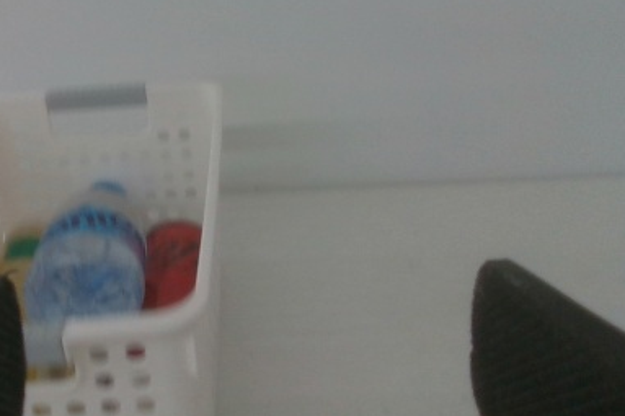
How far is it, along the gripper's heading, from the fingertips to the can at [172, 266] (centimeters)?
Estimated 30.5 centimetres.
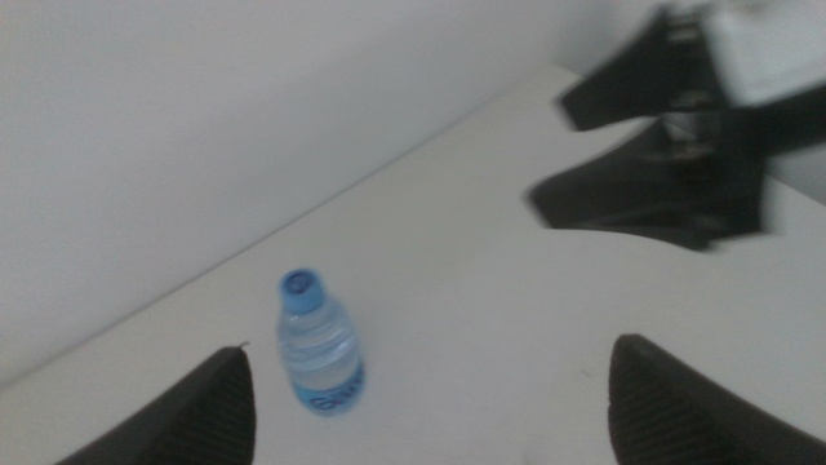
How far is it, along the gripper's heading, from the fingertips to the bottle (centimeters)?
Estimated 27.1 centimetres.
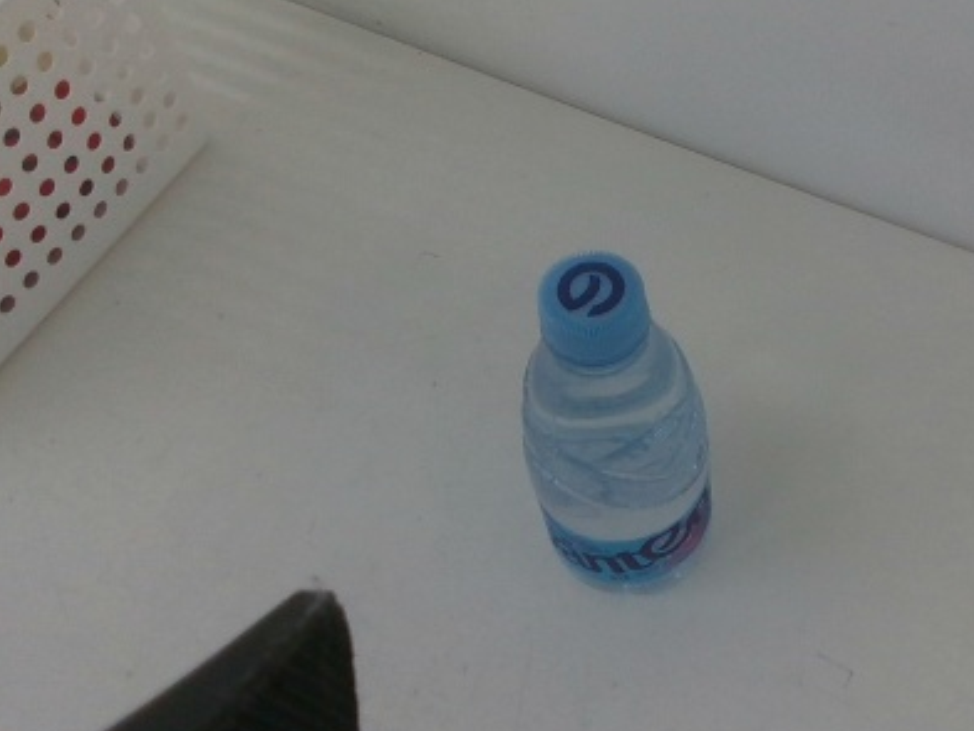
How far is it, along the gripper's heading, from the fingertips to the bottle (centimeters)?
Estimated 21.6 centimetres.
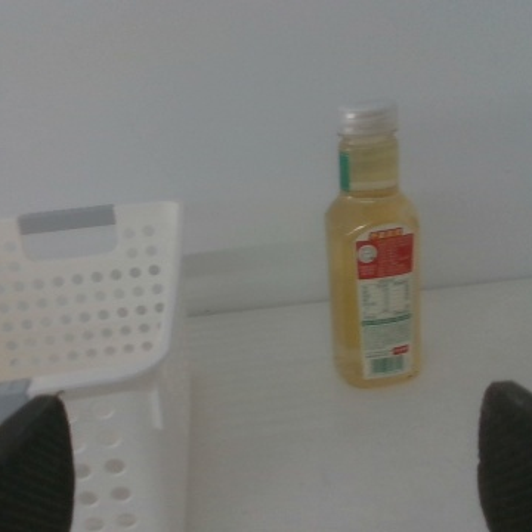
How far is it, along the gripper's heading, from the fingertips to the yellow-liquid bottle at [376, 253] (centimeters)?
Estimated 31.6 centimetres.
